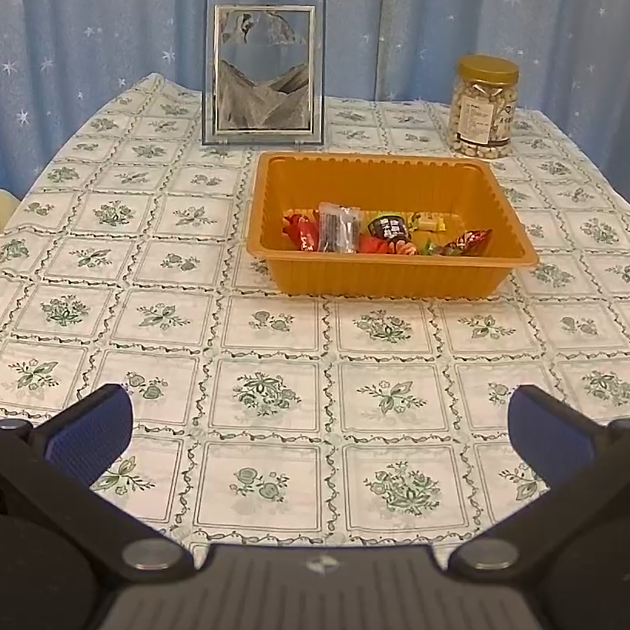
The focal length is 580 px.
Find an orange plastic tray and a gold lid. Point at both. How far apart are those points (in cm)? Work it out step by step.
Orange plastic tray: at (466, 188), depth ≈ 68.4 cm
Gold lid: at (474, 66), depth ≈ 79.8 cm
Difference across the image ≈ 20.2 cm
Depth difference = 79.8 - 68.4 = 11.4 cm
Straight-line distance = √(difference across the image² + depth difference²) = √(20.2² + 11.4²) = 23.2 cm
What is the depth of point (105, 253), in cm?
59.4
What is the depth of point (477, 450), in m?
0.410
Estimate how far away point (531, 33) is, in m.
0.996
